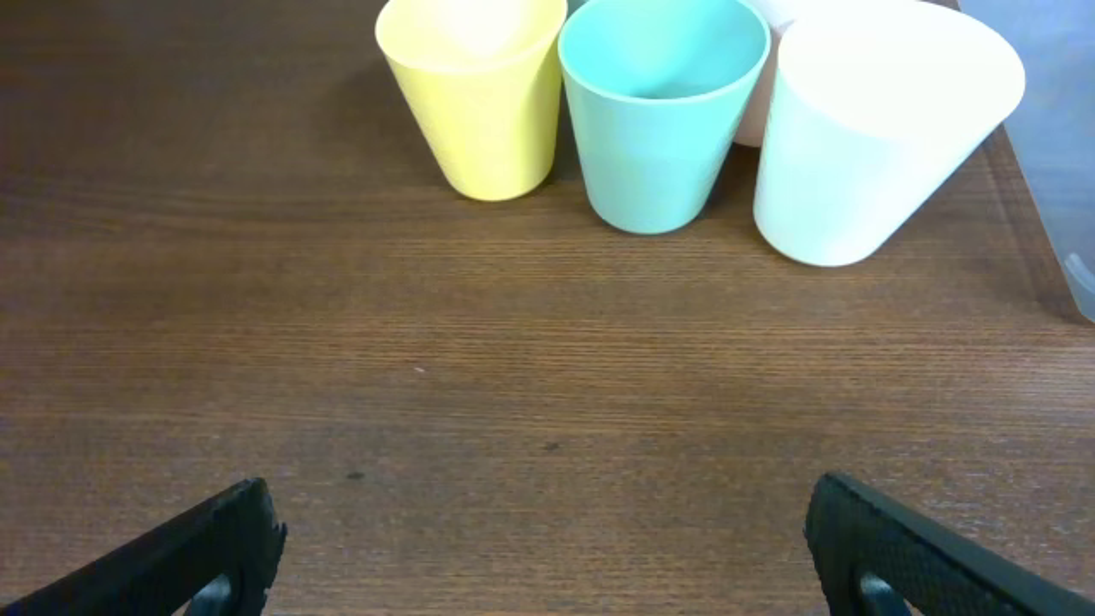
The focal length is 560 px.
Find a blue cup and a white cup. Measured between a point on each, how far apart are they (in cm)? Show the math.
Blue cup: at (662, 59), depth ≈ 24.5 cm
White cup: at (899, 76), depth ≈ 19.7 cm
Gap across the image ≈ 8.0 cm
Depth gap = 24.5 - 19.7 = 4.8 cm
Total distance = sqrt(gap across the image^2 + depth gap^2) = sqrt(8.0^2 + 4.8^2) = 9.3 cm
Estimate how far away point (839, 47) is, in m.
0.20
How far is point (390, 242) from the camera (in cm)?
27.4
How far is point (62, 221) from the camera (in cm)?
30.1
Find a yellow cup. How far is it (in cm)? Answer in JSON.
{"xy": [469, 48], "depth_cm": 26.3}
